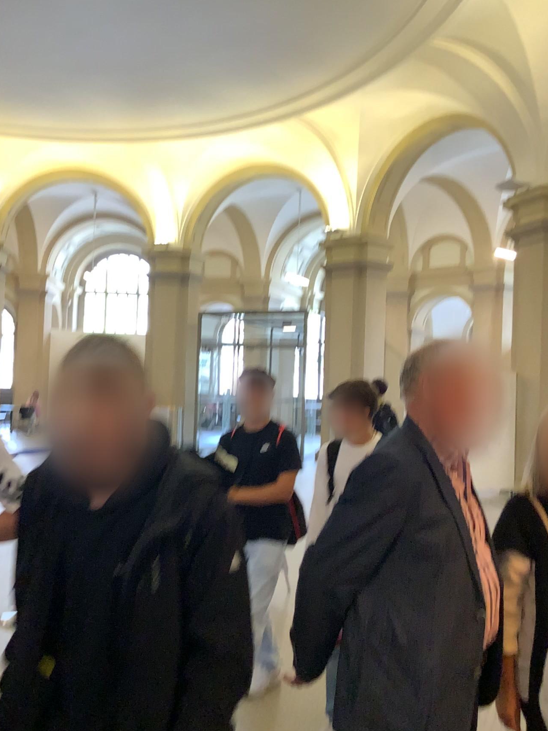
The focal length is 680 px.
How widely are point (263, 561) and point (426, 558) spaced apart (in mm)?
1991

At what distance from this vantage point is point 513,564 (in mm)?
2050

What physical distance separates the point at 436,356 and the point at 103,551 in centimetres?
92

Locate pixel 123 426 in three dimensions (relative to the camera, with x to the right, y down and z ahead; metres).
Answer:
(-0.28, 0.12, 1.28)

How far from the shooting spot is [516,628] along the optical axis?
2027mm

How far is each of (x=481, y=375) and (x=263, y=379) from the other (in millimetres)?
1897

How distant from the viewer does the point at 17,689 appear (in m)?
1.31

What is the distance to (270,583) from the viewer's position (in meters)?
3.53

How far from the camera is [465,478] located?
1727 mm

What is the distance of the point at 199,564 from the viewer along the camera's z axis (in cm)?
136

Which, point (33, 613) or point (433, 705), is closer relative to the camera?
point (33, 613)

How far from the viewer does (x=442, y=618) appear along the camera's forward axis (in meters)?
1.57

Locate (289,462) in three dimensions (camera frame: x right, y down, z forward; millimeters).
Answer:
(78, 494, 3479)

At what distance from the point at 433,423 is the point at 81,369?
898 mm

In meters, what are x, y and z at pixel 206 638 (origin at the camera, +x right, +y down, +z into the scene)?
(-0.13, 0.54, 1.35)

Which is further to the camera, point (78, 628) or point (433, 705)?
point (433, 705)

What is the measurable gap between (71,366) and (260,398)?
230 centimetres

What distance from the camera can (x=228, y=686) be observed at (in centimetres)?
131

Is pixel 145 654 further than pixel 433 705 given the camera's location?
No

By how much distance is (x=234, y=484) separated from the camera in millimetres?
3438

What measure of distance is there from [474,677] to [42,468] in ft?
3.58
